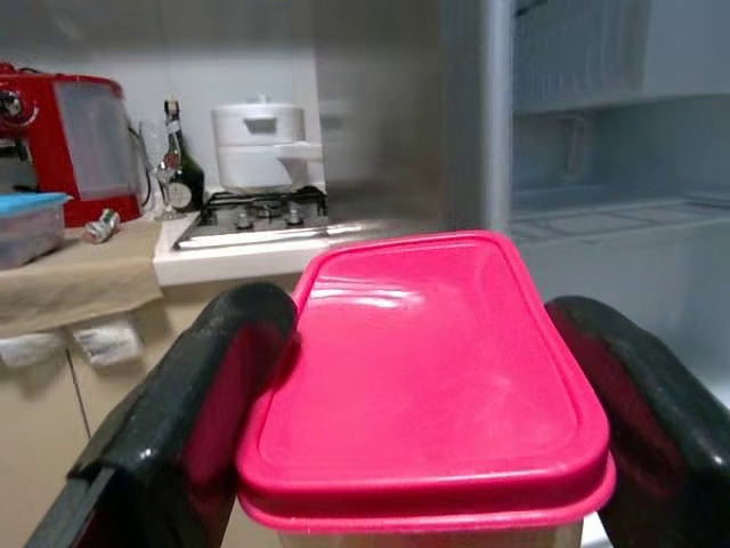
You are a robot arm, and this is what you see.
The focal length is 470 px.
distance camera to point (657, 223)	41.1 cm.
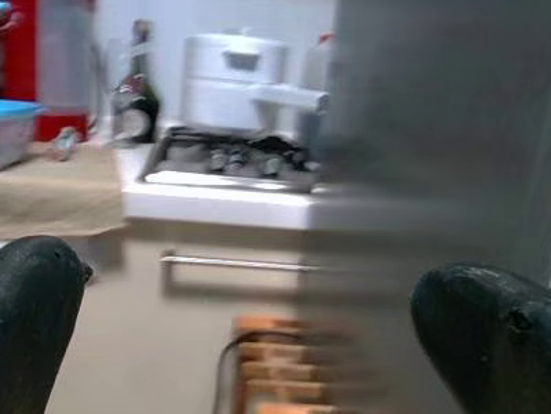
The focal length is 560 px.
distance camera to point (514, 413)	8.1 cm.
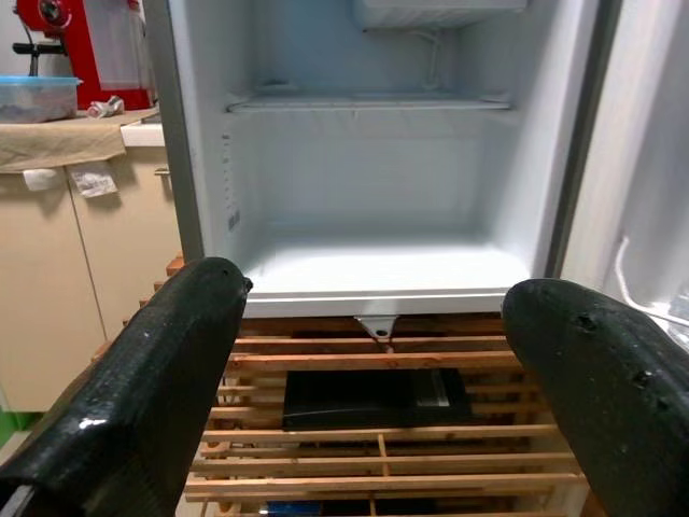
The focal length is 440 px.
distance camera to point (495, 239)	56.4 cm.
